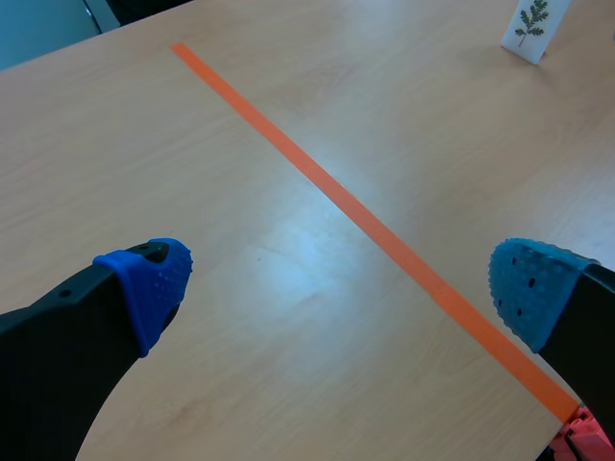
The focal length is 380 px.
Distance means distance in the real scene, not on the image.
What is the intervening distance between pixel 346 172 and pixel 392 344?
0.171 m

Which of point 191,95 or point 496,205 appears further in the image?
point 191,95

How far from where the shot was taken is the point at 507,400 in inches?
10.39

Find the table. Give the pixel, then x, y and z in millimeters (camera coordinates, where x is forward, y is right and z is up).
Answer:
[241,144], at (394, -72, 98)

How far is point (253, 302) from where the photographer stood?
0.306 m

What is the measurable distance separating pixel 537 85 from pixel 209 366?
1.505 ft

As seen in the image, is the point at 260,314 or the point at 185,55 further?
the point at 185,55

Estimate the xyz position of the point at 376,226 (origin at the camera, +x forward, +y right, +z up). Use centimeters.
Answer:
(34.0, 5.9, 1.1)

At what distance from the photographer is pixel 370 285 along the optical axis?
12.25 inches

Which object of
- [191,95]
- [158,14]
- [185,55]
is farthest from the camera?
[158,14]

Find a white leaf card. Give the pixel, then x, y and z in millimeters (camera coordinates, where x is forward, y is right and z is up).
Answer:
(528, 29), at (458, 267, 256)

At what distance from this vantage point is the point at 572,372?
0.278 ft

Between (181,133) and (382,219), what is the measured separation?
23.3 centimetres

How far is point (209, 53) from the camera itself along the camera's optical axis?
0.474m

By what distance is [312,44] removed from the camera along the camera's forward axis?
47.7cm

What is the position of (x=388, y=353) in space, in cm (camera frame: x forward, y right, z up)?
(28.3, 5.8, -8.7)

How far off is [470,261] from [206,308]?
223mm

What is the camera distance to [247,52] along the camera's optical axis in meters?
0.473

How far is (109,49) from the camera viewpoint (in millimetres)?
486
